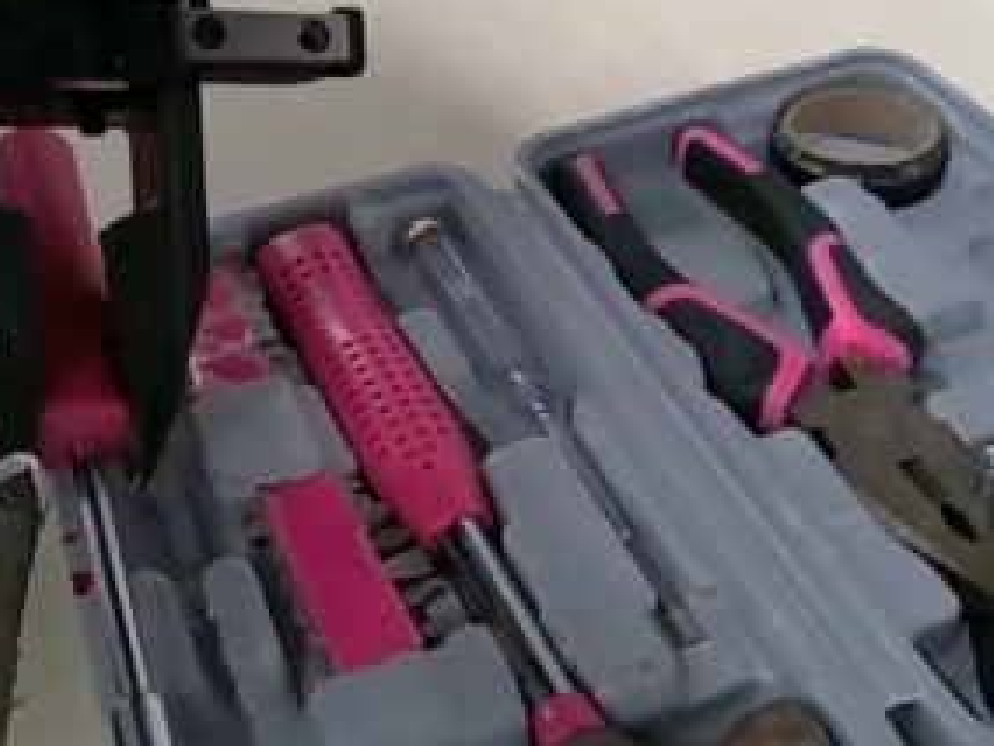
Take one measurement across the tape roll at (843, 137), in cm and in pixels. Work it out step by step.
True size ≈ 4.3 cm
Endpoints: (779, 122), (946, 161)
Apparent size = √((946 - 779)² + (161 - 122)²) = 171 px
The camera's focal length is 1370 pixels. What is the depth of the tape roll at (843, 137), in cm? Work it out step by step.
Distance = focal length × true size / apparent size = 1370 × 4.3 / 171 = 34.5 cm
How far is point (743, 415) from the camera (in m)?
0.286
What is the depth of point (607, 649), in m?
0.241
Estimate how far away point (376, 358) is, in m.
0.298
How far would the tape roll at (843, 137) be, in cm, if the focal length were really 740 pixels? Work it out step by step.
Distance = focal length × true size / apparent size = 740 × 4.3 / 171 = 18.6 cm
